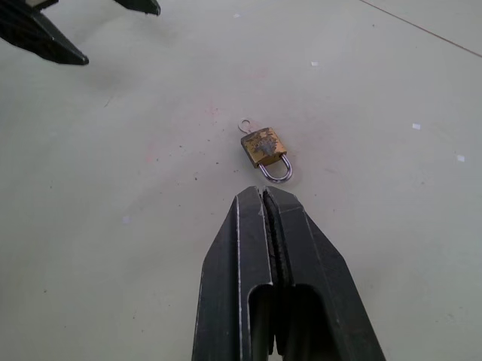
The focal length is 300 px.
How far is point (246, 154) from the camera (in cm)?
21.1
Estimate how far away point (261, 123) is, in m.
0.223
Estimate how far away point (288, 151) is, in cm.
21.0
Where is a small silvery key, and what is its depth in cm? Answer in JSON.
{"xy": [245, 125], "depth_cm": 22.3}
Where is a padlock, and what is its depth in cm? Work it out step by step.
Position in the image: (263, 148)
Edges: (250, 159), (280, 141)
Apparent size = sqrt((280 - 250)^2 + (159 - 141)^2) = 35 px
Real size: about 2.3 cm
Distance from the camera = focal length * real size / apparent size = 300 * 2.3 / 35 = 19.7 cm
